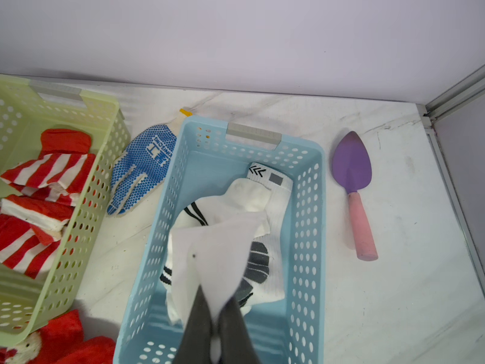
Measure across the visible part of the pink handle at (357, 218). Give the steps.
Real size: about 10.2 cm
Edge pixels: (351, 193), (368, 260)
Size in pixels = sqrt((368 - 351)^2 + (260 - 193)^2) = 69 px
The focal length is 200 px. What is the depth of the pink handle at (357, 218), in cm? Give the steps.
Depth = focal length * real size / size in pixels = 200 * 10.2 / 69 = 29.6 cm
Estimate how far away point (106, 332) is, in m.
0.28
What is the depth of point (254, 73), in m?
0.41
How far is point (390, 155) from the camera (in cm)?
39.3
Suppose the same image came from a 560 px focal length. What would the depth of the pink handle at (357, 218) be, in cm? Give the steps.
Depth = focal length * real size / size in pixels = 560 * 10.2 / 69 = 82.8 cm
